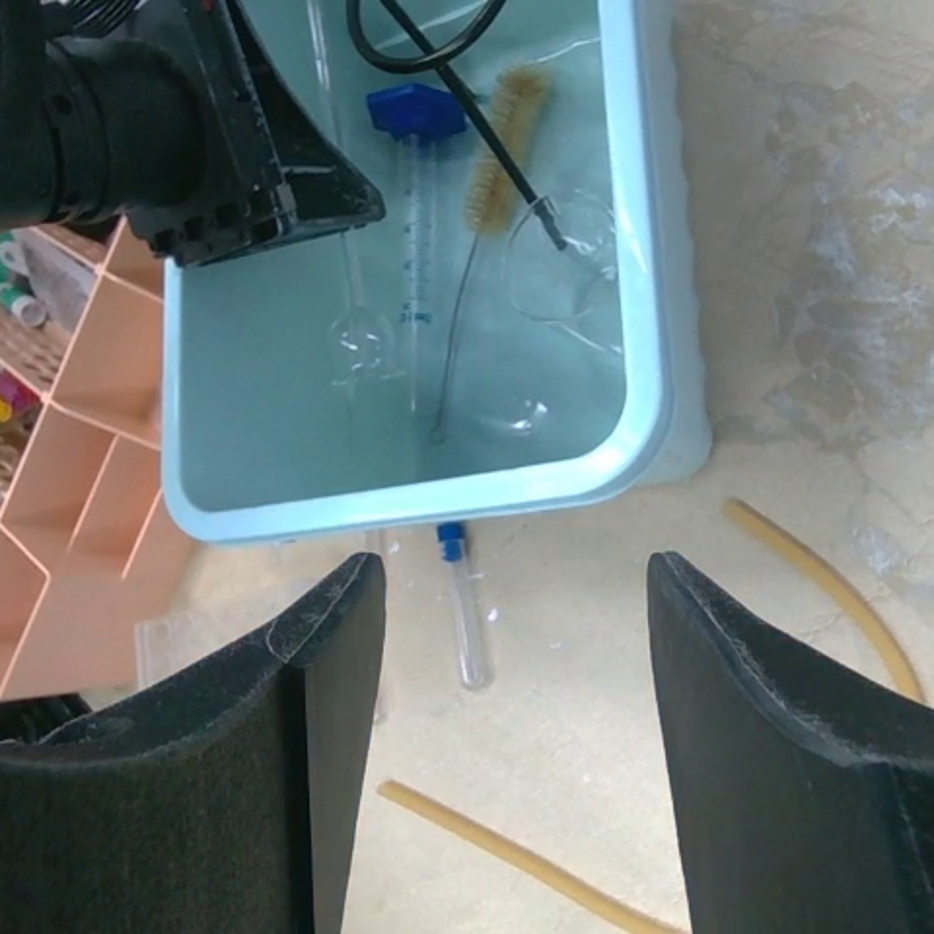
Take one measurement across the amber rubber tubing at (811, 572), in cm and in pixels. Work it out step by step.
Real size ≈ 10.5 cm
Edge pixels: (738, 499), (921, 684)
Size in pixels = √((921 - 738)² + (684 - 499)²) = 260 px
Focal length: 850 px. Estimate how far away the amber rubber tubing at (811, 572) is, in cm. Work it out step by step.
Distance from the camera = focal length × real size / size in pixels = 850 × 10.5 / 260 = 34.3 cm
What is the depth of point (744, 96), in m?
0.399
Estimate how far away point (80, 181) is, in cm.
26.7
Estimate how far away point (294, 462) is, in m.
0.388
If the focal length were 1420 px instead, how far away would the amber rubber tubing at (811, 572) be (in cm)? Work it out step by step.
Distance from the camera = focal length × real size / size in pixels = 1420 × 10.5 / 260 = 57.3 cm
